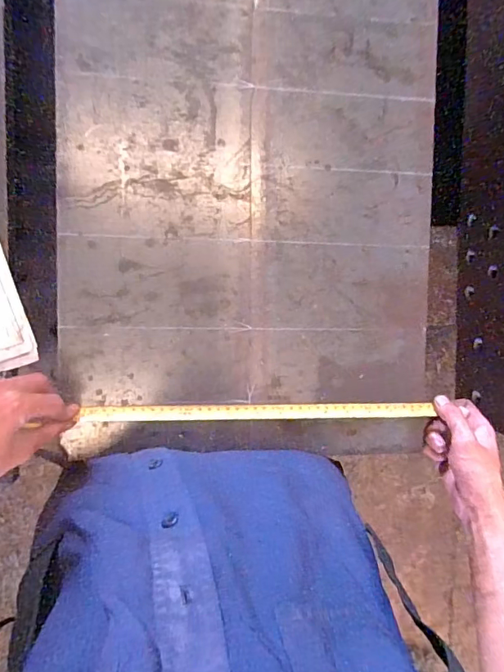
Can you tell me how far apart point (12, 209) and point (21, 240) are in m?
0.032

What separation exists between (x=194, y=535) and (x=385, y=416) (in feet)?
0.960

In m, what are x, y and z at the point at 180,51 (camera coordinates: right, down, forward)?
(-0.073, -0.289, 0.466)

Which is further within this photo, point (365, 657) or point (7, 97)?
point (7, 97)

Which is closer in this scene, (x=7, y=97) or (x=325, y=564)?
(x=325, y=564)

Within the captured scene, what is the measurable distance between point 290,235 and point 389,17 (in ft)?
0.832

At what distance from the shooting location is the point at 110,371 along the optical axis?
48.0 centimetres

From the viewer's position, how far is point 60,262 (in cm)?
46.4

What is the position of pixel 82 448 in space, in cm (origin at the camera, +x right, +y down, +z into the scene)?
(-17.6, 11.7, 47.7)

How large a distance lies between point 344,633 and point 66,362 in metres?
0.356

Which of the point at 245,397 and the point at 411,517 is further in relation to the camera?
the point at 411,517

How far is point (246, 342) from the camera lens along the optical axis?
495mm

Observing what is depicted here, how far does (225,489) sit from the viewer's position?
14.52 inches

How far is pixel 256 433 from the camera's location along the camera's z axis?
501mm

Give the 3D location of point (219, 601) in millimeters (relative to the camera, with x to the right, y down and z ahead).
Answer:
(-17, 141, 244)

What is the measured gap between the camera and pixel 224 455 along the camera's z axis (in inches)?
17.40

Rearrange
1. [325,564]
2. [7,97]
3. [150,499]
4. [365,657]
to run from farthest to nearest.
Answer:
1. [7,97]
2. [150,499]
3. [325,564]
4. [365,657]

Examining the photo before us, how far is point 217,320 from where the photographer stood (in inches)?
19.33

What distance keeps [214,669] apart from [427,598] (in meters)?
1.419

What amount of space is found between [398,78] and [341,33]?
7.6cm

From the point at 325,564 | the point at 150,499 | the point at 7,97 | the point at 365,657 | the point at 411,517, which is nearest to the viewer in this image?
the point at 365,657

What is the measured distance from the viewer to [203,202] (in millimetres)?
479

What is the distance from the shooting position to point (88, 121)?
458 mm
